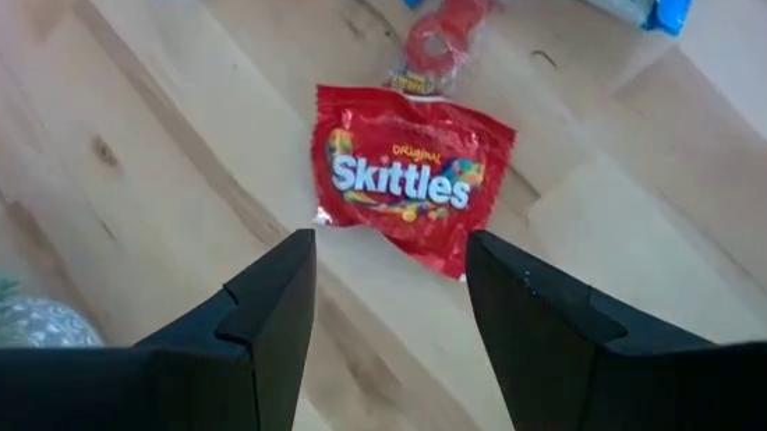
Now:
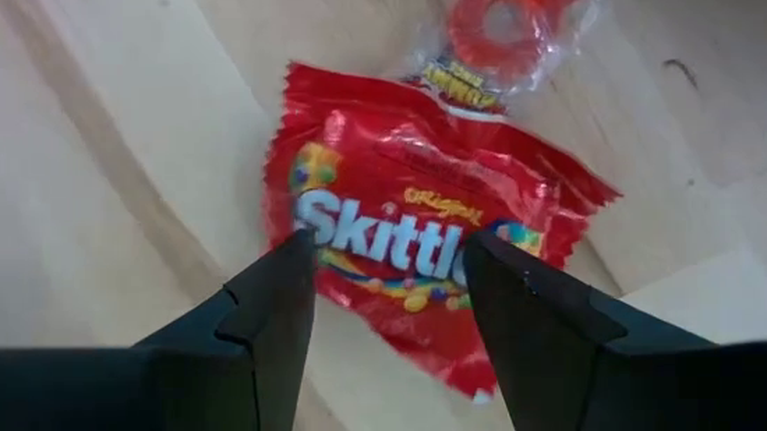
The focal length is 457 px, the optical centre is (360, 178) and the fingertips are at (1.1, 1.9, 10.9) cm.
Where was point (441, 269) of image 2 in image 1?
[421, 192]
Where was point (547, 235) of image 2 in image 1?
[485, 165]
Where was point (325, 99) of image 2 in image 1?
[339, 103]
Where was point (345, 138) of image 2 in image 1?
[353, 123]
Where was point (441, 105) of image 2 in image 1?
[405, 96]
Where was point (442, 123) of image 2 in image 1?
[407, 106]
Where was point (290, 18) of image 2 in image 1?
[312, 61]
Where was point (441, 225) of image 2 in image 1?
[417, 165]
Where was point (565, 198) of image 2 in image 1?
[490, 141]
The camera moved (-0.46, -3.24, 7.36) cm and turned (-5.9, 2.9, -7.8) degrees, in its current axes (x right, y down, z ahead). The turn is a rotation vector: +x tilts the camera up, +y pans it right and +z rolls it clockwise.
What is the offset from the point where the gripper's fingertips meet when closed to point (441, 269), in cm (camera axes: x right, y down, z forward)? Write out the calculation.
In image 1: (421, 192)
Lens distortion: small
Corrected for the turn = (421, 192) rotated by (5.9, -2.9, 7.8) degrees = (398, 152)
Disparity in y = 152 − 269 = -117 px
Pixels from centre = 152 − 178 = -26 px
Depth = (focal length × move down − pixels from centre × move ahead) ÷ disparity = (457 × (-3.24) − (-26) × 7.36) ÷ (-117) = (-1480.68 − (-191.36)) ÷ (-117) = -1289.32 ÷ (-117) = 11.0 cm
Right of the camera = (x − centre x) × depth ÷ focal length = (441 − 360) × 11.0 ÷ 457 = 1.9 cm
Down from the camera = (y − centre y) × depth ÷ focal length = (269 − 178) × 11.0 ÷ 457 = 2.2 cm
From the fingertips = (right, down, depth) − fingertips = (1.9, 2.2, 11.0) − (1.1, 1.9, 10.9) = (0.8, 0.3, 0.1) cm
Would the fingertips close on that exact spot? yes
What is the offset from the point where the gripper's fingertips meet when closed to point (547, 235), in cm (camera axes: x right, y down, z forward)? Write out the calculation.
In image 1: (485, 165)
Lens distortion: small
Corrected for the turn = (485, 165) rotated by (5.9, -2.9, 7.8) degrees = (465, 134)
Disparity in y = 134 − 235 = -101 px
Pixels from centre = 134 − 178 = -44 px
Depth = (focal length × move down − pixels from centre × move ahead) ÷ disparity = (457 × (-3.24) − (-44) × 7.36) ÷ (-101) = (-1480.68 − (-323.84)) ÷ (-101) = -1156.84 ÷ (-101) = 11.5 cm
Right of the camera = (x − centre x) × depth ÷ focal length = (547 − 360) × 11.5 ÷ 457 = 4.7 cm
Down from the camera = (y − centre y) × depth ÷ focal length = (235 − 178) × 11.5 ÷ 457 = 1.4 cm
From the fingertips = (right, down, depth) − fingertips = (4.7, 1.4, 11.5) − (1.1, 1.9, 10.9) = (3.6, -0.5, 0.6) cm
Would the fingertips close on that exact spot? maybe
